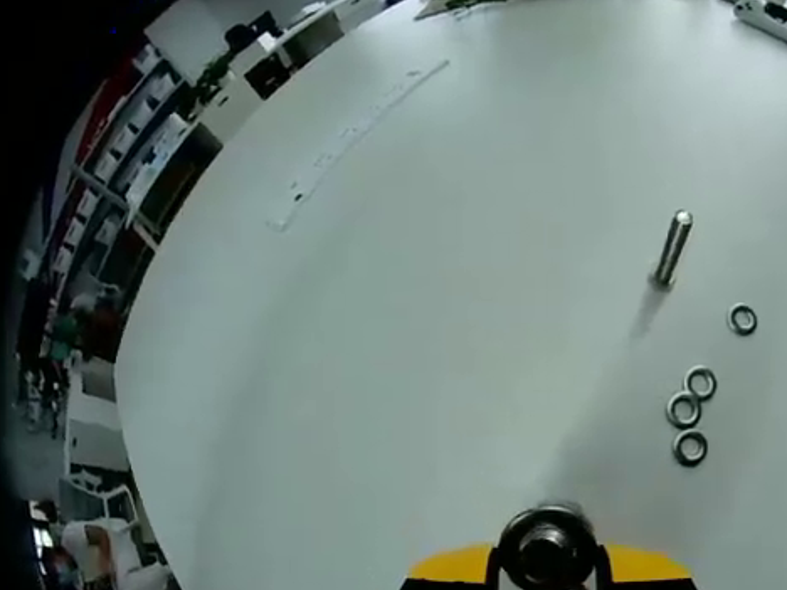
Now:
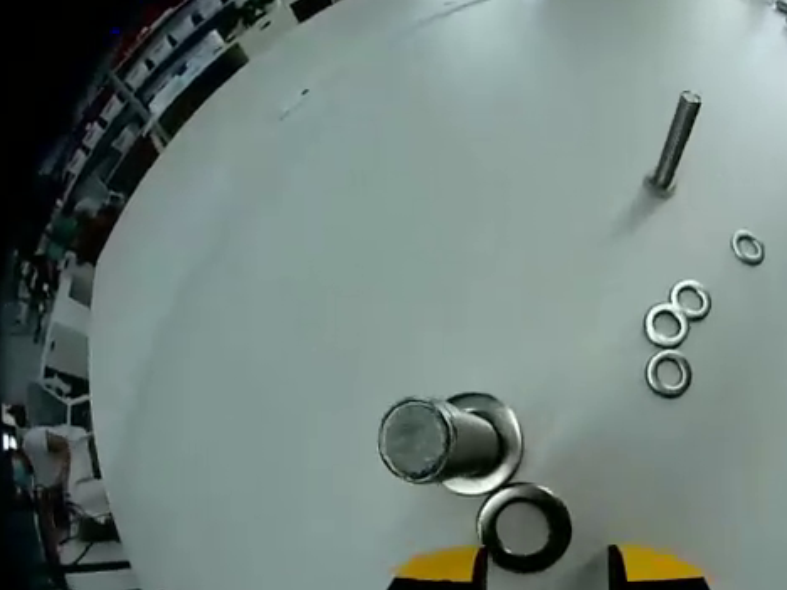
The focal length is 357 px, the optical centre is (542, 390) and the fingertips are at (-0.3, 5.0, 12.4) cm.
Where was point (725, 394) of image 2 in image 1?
[737, 451]
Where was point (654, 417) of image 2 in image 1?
[683, 482]
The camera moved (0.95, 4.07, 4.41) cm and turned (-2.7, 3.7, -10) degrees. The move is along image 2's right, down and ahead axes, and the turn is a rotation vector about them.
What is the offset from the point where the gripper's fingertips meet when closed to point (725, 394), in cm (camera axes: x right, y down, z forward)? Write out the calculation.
Same point in image 1: (737, 451)
Lens distortion: too large to triangulate
Estimated depth ≈ 13.7 cm
Right of the camera ≈ 7.7 cm
Down from the camera ≈ 0.1 cm
Offset = (right, down, depth) - fingertips = (7.7, 0.1, 13.7) - (-0.3, 5.0, 12.4) = (8.0, -4.9, 1.3) cm
Would closing now pinch that exact spot? no
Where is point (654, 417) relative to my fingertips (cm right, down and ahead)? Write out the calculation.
Same point in image 1: (683, 482)
Lens distortion: too large to triangulate
Estimated depth ≈ 13.6 cm
Right of the camera ≈ 4.4 cm
Down from the camera ≈ 1.1 cm
Offset = (right, down, depth) - fingertips = (4.4, 1.1, 13.6) - (-0.3, 5.0, 12.4) = (4.7, -3.9, 1.2) cm
Would closing now pinch that exact spot? no
